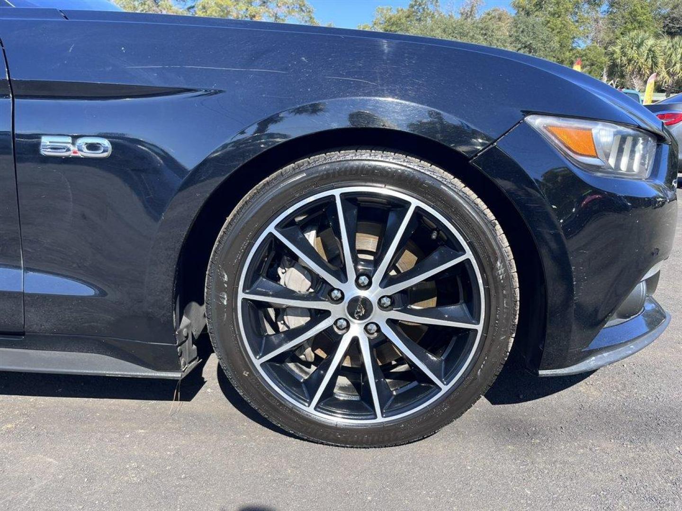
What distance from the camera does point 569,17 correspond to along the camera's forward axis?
50781mm

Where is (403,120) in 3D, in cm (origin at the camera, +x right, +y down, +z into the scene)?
(20, -43, 175)

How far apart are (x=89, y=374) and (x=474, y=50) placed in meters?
1.76

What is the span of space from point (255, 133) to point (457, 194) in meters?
0.69

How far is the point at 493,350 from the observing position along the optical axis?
1.90 meters

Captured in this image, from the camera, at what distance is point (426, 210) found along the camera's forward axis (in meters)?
1.83

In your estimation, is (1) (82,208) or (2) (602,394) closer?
(1) (82,208)

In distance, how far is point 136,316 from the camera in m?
1.92

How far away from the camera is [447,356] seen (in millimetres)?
2021

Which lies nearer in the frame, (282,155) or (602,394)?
(282,155)

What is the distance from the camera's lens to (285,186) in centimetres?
182

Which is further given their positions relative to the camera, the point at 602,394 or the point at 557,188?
the point at 602,394

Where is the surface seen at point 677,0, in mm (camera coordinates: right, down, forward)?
(29315, -22259, 47469)

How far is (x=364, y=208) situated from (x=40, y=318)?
1.23 m

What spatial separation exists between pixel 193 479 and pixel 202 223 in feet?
2.95

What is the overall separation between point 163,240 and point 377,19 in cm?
7008

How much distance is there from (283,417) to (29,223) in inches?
43.5

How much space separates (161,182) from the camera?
5.85 ft

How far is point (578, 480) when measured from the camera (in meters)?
1.88

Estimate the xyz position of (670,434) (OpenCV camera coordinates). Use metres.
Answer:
(1.29, 0.70, 2.13)

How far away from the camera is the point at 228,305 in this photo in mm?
1915
